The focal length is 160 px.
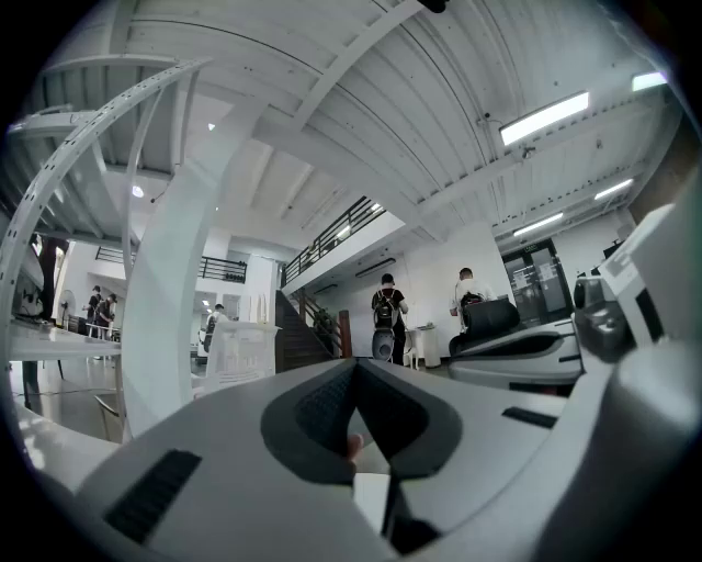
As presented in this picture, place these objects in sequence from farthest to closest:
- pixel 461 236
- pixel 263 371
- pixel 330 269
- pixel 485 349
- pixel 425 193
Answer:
pixel 330 269 → pixel 461 236 → pixel 425 193 → pixel 263 371 → pixel 485 349

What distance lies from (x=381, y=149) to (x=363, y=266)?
321.6cm

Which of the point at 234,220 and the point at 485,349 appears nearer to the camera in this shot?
the point at 485,349

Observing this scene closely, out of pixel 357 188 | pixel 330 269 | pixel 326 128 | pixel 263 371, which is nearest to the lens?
pixel 263 371

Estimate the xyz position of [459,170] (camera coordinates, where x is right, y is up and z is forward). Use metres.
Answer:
(1.545, 1.609, 1.939)

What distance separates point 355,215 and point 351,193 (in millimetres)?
733

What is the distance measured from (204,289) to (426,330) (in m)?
6.333

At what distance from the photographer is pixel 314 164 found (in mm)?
1423

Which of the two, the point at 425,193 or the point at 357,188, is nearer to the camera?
the point at 357,188

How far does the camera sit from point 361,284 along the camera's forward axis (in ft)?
16.256

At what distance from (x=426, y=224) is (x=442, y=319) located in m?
2.015

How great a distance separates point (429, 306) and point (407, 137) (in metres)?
3.181

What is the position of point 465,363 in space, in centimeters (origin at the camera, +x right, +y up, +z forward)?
(8.6, -6.5, 10.6)

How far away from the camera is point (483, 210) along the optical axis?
2797 millimetres

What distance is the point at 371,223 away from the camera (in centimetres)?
325.9

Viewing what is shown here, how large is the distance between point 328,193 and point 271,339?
4.155 meters

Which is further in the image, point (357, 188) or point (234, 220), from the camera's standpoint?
point (234, 220)

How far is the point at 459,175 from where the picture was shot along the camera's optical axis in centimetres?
200.8

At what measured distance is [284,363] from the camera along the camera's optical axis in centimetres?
272.9

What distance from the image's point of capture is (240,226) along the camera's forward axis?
4.642m

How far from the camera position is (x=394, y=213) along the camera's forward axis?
236.7 centimetres

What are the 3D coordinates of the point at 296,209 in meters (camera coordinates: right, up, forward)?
(-1.705, 2.114, 4.585)

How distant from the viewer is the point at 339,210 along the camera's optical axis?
4716mm
